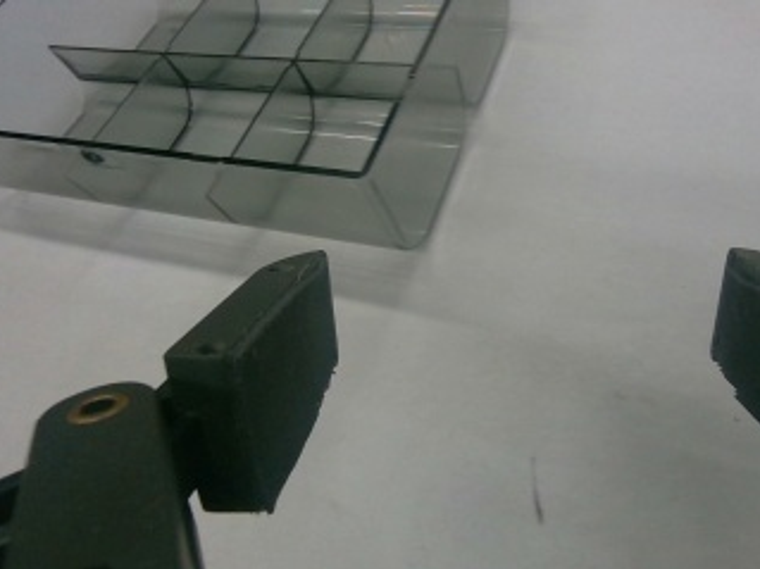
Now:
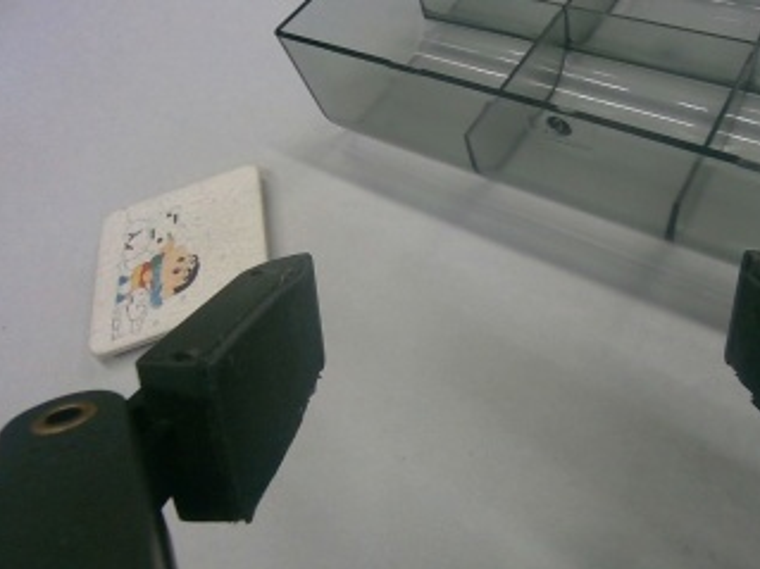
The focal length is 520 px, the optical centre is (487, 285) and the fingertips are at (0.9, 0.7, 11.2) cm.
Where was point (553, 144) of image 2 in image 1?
[102, 170]
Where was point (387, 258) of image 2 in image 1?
[45, 290]
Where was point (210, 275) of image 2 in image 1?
out of view
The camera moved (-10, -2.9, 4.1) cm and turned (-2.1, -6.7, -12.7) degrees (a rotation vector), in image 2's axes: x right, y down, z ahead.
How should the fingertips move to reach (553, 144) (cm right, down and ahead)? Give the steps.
Same point in image 1: (102, 170)
Lens distortion: small
Without the rotation = (102, 170) rotated by (2.1, 6.7, 12.7) degrees = (219, 88)
Shift in x = 219 − 553 = -334 px
Pixels from centre = 219 − 487 = -268 px
Depth = (focal length × move right − pixels from centre × move ahead) / shift = (520 × (-10) − (-268) × 4.1) / (-334) = (-5200 − (-1098.8)) / (-334) = -4101.2 / (-334) = 12.3 cm
Right of the camera = (x − centre x) × depth / focal length = (553 − 487) × 12.3 / 520 = 1.6 cm
Down from the camera = (y − centre y) × depth / focal length = (144 − 285) × 12.3 / 520 = -3.3 cm
From the fingertips = (right, down, depth) − fingertips = (1.6, -3.3, 12.3) − (0.9, 0.7, 11.2) = (0.7, -4.0, 1.1) cm
Would the fingertips close on that exact spot? no
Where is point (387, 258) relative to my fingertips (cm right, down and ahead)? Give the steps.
Same point in image 1: (45, 290)
Lens distortion: small
Without the rotation = (45, 290) rotated by (2.1, 6.7, 12.7) degrees = (150, 188)
Shift in x = 150 − 387 = -237 px
Pixels from centre = 150 − 487 = -337 px
Depth = (focal length × move right − pixels from centre × move ahead) / shift = (520 × (-10) − (-337) × 4.1) / (-237) = (-5200 − (-1381.7)) / (-237) = -3818.3 / (-237) = 16.1 cm
Right of the camera = (x − centre x) × depth / focal length = (387 − 487) × 16.1 / 520 = -3.1 cm
Down from the camera = (y − centre y) × depth / focal length = (258 − 285) × 16.1 / 520 = -0.8 cm
From the fingertips = (right, down, depth) − fingertips = (-3.1, -0.8, 16.1) − (0.9, 0.7, 11.2) = (-4.0, -1.5, 4.9) cm
Would the fingertips close on that exact spot? no
